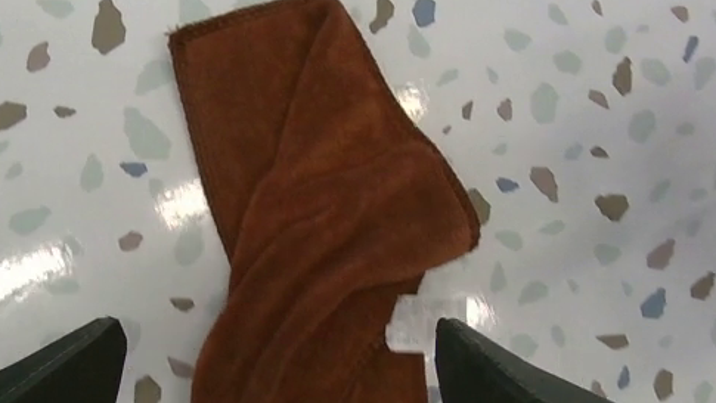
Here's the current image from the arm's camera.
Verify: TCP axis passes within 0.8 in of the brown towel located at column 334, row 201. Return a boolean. False
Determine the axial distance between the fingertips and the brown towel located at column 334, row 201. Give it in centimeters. The brown towel located at column 334, row 201: 9.2 cm.
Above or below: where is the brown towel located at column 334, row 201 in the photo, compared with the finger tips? The brown towel located at column 334, row 201 appears above the finger tips in the photo.
